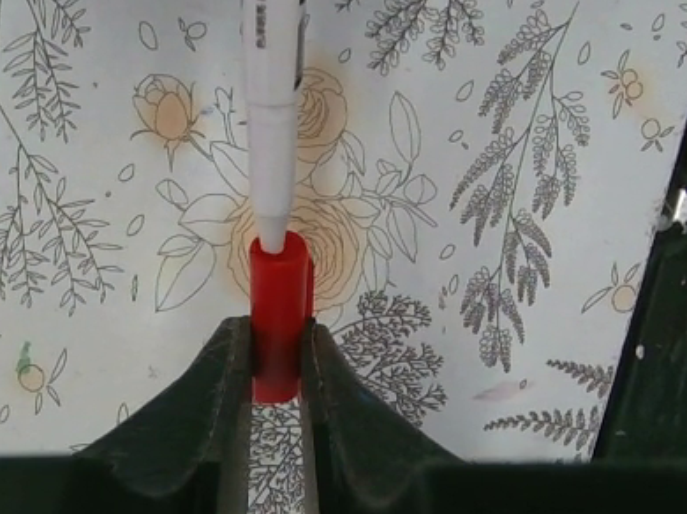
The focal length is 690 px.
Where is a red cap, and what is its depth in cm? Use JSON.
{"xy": [280, 277], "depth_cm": 13.0}
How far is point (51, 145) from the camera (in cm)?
20.0
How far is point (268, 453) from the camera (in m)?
0.22
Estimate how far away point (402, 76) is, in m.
0.20
